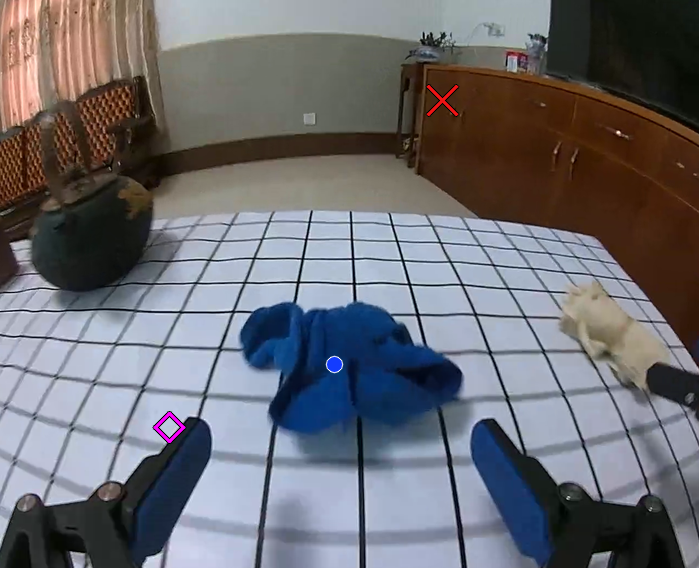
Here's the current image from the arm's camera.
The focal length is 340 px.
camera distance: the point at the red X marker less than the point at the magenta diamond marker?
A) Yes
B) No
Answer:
B) No
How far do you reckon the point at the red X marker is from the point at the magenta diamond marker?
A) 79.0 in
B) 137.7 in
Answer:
A) 79.0 in
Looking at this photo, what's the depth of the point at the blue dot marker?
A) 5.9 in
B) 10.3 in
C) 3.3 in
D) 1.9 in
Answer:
A) 5.9 in
